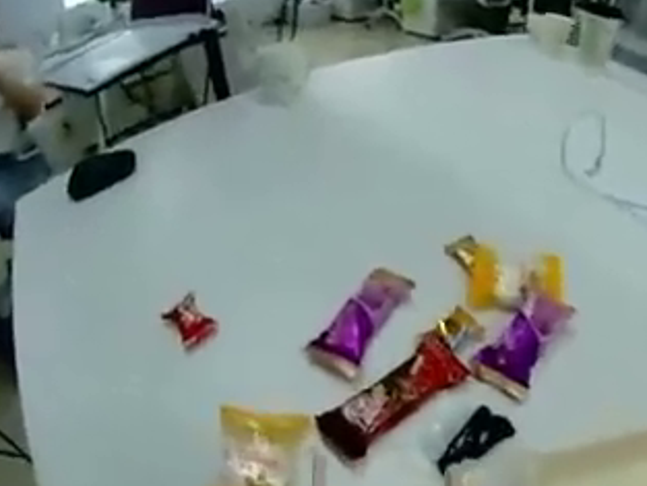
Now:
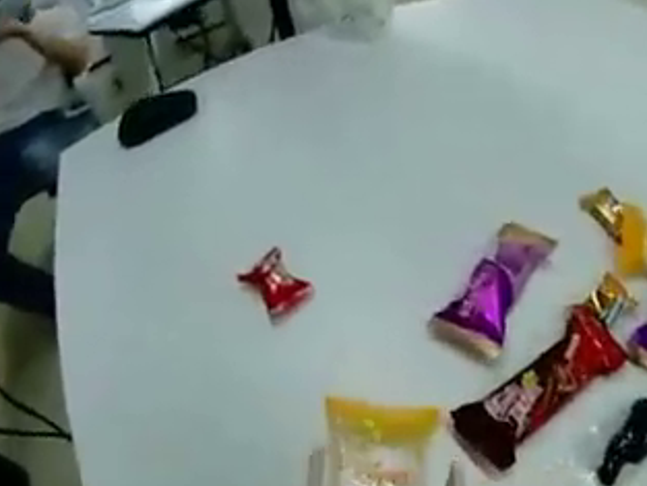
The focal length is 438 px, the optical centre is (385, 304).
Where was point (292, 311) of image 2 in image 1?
[202, 342]
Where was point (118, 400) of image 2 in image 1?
[67, 413]
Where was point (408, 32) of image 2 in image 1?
[320, 96]
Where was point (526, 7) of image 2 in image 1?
[436, 66]
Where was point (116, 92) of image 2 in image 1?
[65, 136]
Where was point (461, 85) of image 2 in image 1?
[359, 148]
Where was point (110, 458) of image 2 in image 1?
[60, 458]
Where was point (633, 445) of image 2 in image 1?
[471, 444]
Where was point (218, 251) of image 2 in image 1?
[146, 293]
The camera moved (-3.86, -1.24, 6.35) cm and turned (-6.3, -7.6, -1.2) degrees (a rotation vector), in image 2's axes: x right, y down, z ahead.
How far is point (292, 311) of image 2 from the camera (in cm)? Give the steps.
Match in image 1: (202, 342)
Lens distortion: too large to triangulate
Depth by eye ~ 24.9 cm
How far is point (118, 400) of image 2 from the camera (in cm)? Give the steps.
Match in image 1: (67, 413)
Lens distortion: too large to triangulate
Depth by eye ~ 22.4 cm
